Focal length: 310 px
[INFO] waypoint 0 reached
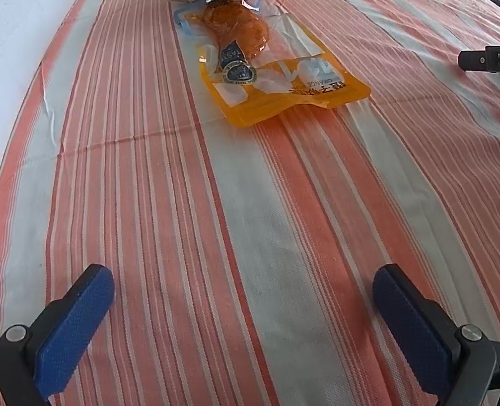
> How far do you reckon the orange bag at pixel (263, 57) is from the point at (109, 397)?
21.2 cm
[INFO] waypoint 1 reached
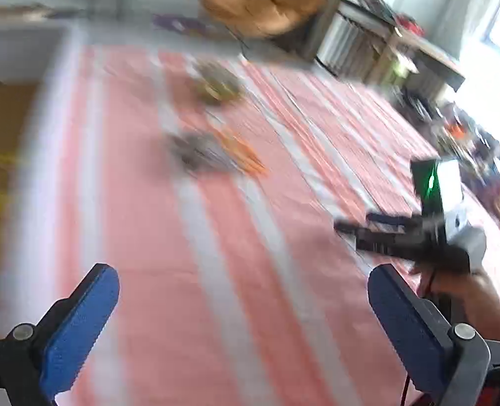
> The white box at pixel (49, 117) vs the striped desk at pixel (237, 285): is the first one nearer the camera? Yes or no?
No
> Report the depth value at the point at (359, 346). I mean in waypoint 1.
25.8 cm
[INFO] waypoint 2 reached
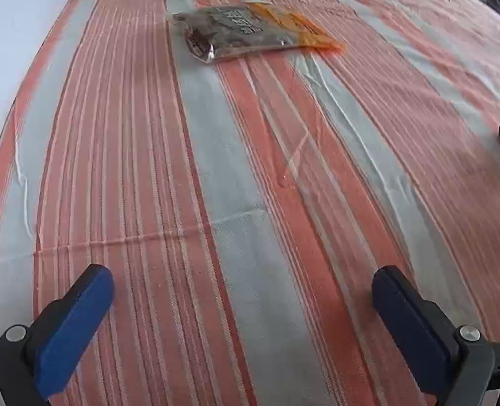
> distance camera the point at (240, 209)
11.0 cm
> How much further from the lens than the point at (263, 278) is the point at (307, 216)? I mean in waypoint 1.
7.8 cm
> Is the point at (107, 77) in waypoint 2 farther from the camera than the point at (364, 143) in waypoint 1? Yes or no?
No
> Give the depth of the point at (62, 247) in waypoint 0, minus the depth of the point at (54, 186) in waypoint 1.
-14.3 cm
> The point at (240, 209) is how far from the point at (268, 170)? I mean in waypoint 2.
2.1 cm
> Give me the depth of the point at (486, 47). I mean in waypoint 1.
218.0 cm
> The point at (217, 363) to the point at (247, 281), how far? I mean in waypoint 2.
2.8 cm
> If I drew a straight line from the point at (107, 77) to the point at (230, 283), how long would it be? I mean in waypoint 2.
13.6 cm
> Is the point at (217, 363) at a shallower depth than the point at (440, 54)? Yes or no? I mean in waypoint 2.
Yes
